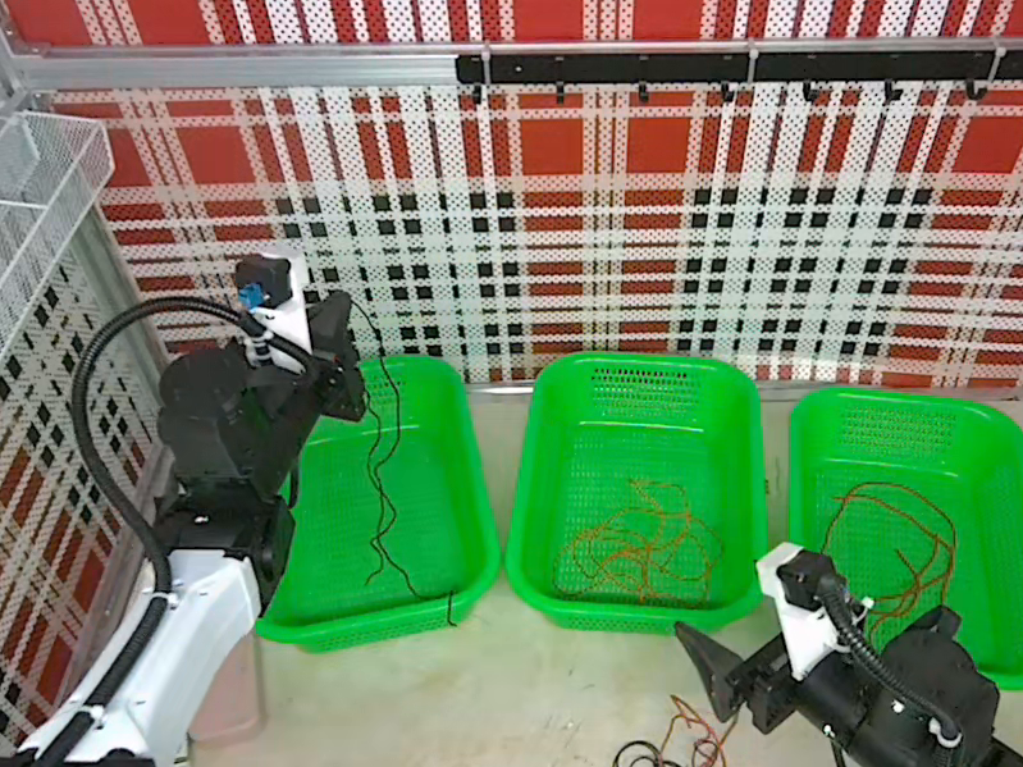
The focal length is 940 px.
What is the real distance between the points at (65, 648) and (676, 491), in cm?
71.7
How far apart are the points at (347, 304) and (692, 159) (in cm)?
45.0
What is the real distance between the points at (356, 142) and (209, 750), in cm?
64.5
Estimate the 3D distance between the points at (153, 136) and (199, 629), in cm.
66.7
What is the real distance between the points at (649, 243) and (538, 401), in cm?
23.1
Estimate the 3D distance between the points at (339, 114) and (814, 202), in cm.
53.1
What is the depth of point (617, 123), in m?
0.992
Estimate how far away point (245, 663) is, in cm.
95.0
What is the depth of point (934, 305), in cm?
119.0
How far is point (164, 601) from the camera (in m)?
0.549
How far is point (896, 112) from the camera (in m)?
0.979
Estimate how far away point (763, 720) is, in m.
0.680
